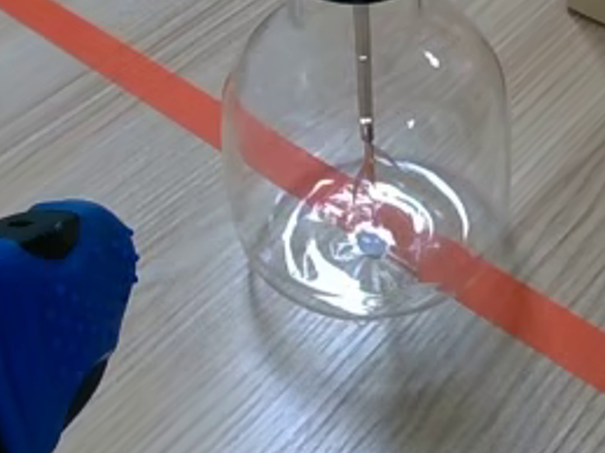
<question>Let me know the depth of the spot at pixel 447,73. (in centimetres) Number only.</question>
<answer>26.0</answer>
<question>What distance separates the spot at pixel 484,258 from the camera (centimetres)? Number only.</question>
<answer>31.5</answer>
<question>how far is the spot at pixel 283,281 from the spot at pixel 405,290 in real life
(in centimetres) Number only.</question>
<answer>3.9</answer>
